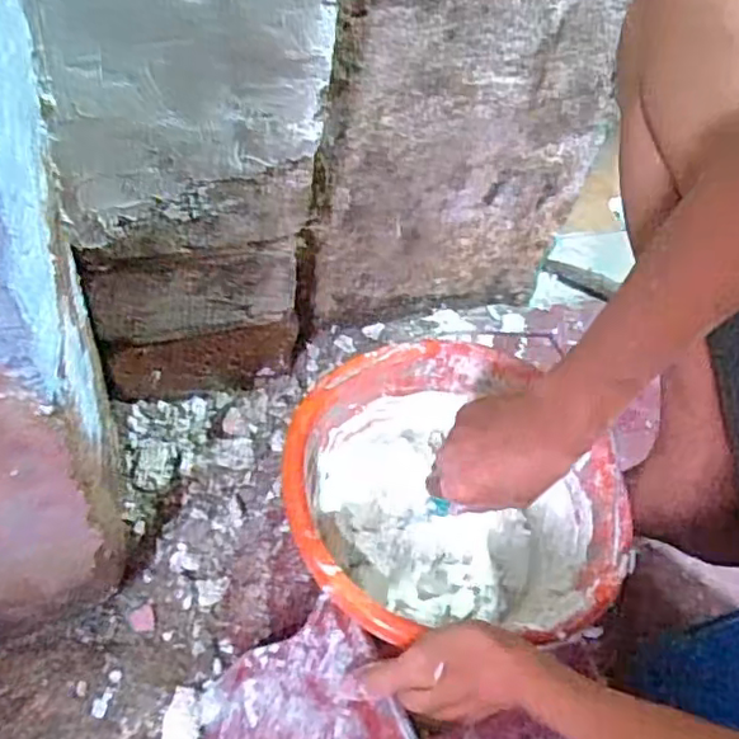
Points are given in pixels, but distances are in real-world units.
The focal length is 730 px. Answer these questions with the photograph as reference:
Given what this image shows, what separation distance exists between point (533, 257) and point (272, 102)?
40.0 centimetres

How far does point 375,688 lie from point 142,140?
0.364m

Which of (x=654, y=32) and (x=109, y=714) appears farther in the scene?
(x=109, y=714)

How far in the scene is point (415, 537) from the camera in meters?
0.565

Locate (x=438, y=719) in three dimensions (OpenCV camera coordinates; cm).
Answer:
(4.1, 20.5, 42.9)

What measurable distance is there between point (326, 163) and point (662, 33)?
25.8cm

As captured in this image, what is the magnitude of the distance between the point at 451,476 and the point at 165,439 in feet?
1.014

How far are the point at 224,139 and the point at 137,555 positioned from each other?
1.149 ft

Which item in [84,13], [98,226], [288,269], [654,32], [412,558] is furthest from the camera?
[288,269]

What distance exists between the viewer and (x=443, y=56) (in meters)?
0.533

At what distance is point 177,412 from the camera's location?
0.690m

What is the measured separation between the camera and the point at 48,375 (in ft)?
1.130

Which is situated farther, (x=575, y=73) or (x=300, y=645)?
(x=575, y=73)

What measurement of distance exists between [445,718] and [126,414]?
1.306 ft

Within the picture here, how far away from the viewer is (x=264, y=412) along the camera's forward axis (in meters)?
0.700

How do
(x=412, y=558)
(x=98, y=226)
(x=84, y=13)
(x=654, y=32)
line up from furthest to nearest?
(x=412, y=558) → (x=98, y=226) → (x=654, y=32) → (x=84, y=13)

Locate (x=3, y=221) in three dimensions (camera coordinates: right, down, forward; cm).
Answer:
(-13.1, -5.3, 26.3)

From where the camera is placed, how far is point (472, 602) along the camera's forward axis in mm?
575

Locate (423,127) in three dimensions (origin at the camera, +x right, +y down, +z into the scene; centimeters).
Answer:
(4.3, -19.3, 58.5)

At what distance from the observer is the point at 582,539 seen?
1.851 ft

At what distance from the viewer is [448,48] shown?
53.1 cm

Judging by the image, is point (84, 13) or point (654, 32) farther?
point (654, 32)

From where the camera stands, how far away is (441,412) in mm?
637
